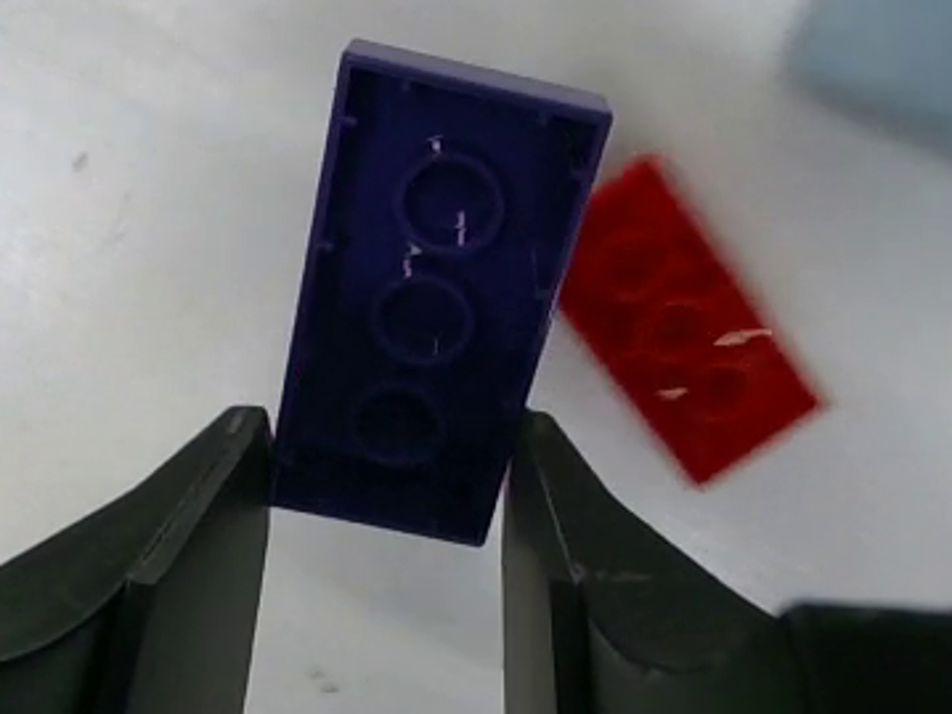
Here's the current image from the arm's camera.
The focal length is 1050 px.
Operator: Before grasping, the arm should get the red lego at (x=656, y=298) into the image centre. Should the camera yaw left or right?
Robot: right
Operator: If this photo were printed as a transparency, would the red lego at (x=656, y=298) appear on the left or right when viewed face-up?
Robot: right
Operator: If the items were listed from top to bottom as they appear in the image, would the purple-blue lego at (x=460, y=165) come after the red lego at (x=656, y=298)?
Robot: no
